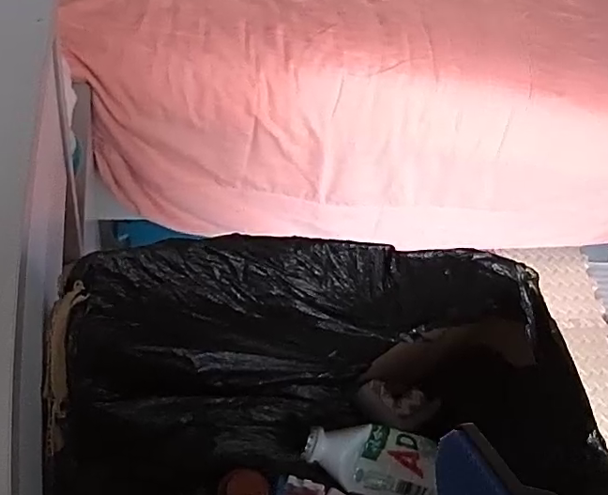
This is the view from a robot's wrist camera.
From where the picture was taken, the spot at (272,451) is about 18.5 inches away.
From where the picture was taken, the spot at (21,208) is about 8.9 inches away.
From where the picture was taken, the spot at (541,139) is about 38.3 inches away.
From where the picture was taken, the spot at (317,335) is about 16.1 inches away.
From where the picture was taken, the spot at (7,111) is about 10.0 inches away.
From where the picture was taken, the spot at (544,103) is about 37.1 inches away.
